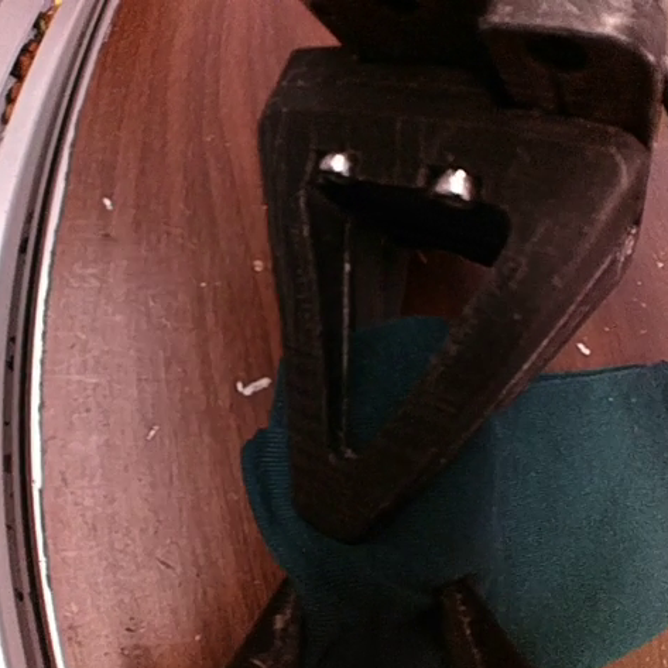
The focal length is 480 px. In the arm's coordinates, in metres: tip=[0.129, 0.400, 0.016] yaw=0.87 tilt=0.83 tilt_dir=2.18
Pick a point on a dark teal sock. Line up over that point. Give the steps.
Dark teal sock: at (579, 507)
Going straight down, the gripper lands at: (373, 593)
Offset right in the image ≈ 0.062 m
Offset up in the image ≈ 0.016 m
Image right, in the arm's axes = (cos(yaw), sin(yaw)) = (cos(0.87), sin(0.87)) = (0.645, 0.764)
Image up, in the arm's axes = (-sin(yaw), cos(yaw)) = (-0.764, 0.645)
Move = offset right × image right + offset up × image up = 0.062 × (0.645, 0.764) + 0.016 × (-0.764, 0.645) = (0.028, 0.058) m
New position = tip + move = (0.129, 0.400) + (0.028, 0.058) = (0.157, 0.458) m
Length of the move = √(0.028² + 0.058²) = 0.064 m
Lined up already (within 0.02 m)? 0.064 ≥ 0.02, so no
